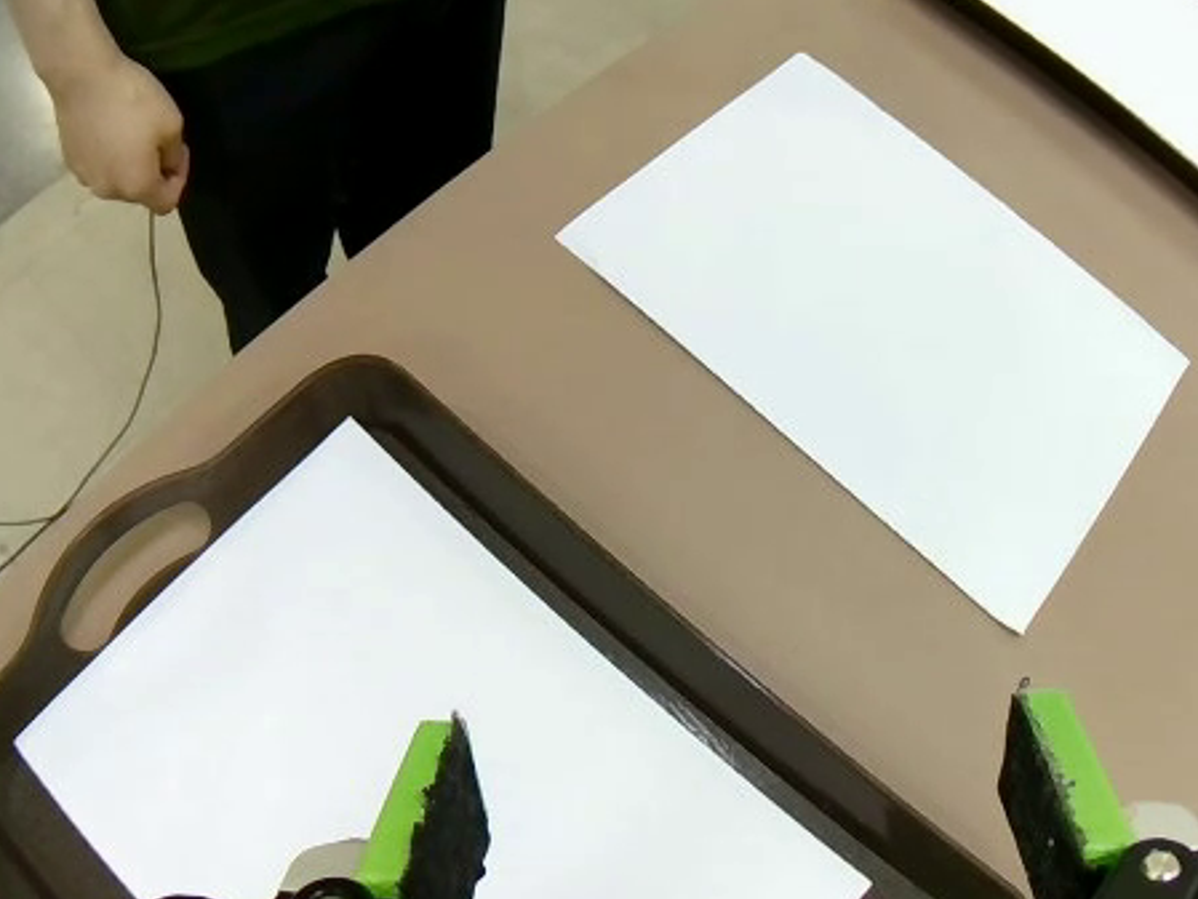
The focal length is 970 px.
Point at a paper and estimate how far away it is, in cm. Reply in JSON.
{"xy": [977, 390], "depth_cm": 47.9}
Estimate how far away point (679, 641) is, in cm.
38.9
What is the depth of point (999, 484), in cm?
45.8
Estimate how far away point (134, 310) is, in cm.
132.0
